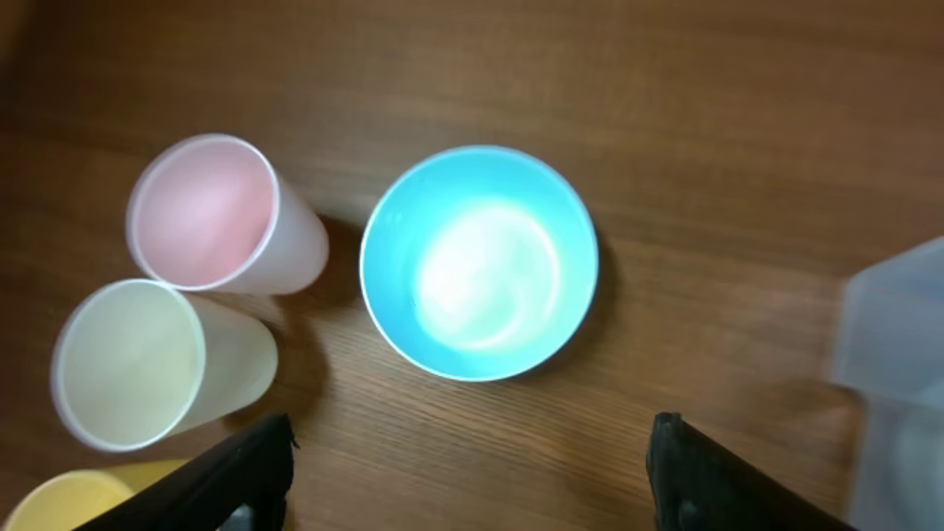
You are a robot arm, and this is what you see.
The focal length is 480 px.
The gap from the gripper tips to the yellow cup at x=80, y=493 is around 22.2 centimeters.
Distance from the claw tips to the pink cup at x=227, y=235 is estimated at 24.6 centimeters.
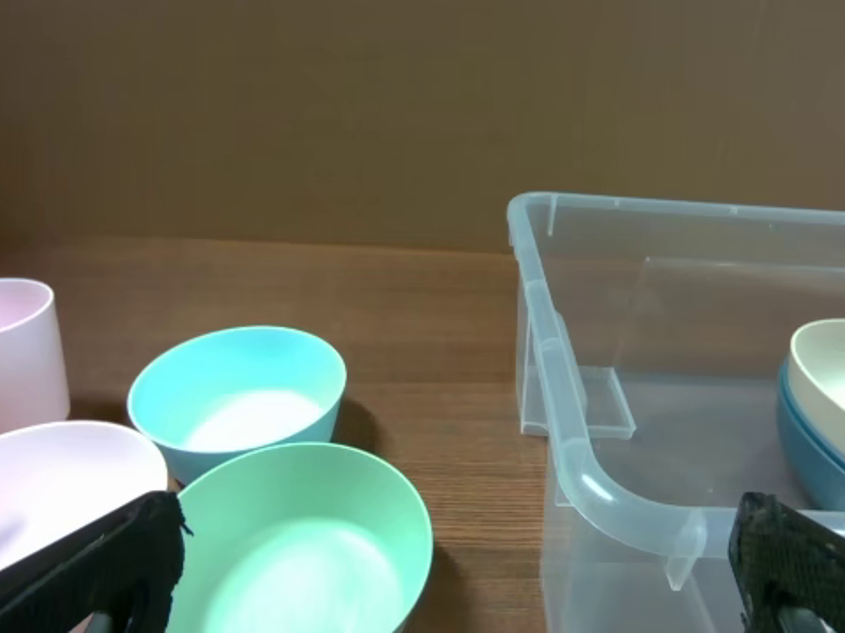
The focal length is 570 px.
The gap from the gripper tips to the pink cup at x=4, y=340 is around 31.1 centimeters.
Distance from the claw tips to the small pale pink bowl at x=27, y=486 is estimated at 29.4 centimeters.
